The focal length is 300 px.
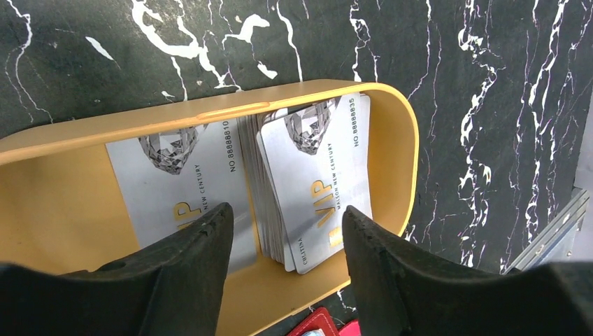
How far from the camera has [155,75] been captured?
122 millimetres

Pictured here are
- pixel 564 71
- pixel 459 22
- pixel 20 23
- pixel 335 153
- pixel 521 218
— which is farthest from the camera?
pixel 521 218

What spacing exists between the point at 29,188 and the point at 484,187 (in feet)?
1.137

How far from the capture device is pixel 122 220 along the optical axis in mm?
129

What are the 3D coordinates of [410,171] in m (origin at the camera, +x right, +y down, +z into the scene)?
(0.063, 0.000, 0.159)

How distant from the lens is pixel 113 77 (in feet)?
0.377

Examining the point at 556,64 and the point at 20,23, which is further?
the point at 556,64

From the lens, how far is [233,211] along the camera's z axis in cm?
15.4

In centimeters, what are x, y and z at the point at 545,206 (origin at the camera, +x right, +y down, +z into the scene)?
(35.2, 5.0, 41.3)

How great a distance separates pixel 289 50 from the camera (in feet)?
0.488

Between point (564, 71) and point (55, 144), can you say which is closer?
point (55, 144)

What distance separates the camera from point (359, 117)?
0.148 m

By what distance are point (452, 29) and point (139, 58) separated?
0.650 ft

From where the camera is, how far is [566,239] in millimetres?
505

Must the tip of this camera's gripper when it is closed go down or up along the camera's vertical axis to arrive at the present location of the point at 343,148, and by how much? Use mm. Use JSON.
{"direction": "up", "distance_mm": 29}

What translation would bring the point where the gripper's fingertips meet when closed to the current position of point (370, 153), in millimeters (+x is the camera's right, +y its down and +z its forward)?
(48, -27, 22)

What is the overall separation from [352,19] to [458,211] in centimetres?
21.5

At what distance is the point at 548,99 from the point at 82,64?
40.5cm

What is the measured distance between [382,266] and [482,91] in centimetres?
23.1

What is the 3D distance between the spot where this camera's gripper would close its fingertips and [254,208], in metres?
0.021

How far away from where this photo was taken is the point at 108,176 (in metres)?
0.121

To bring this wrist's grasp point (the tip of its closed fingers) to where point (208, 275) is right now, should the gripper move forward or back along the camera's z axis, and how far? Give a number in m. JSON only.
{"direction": "back", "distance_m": 0.047}

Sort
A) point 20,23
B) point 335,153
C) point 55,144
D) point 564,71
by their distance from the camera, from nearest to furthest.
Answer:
1. point 55,144
2. point 20,23
3. point 335,153
4. point 564,71

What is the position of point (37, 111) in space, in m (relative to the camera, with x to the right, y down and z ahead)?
(-0.091, -0.021, 0.107)

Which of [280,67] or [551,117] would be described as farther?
[551,117]

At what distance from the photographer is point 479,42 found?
224 millimetres

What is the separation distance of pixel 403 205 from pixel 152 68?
0.141 m
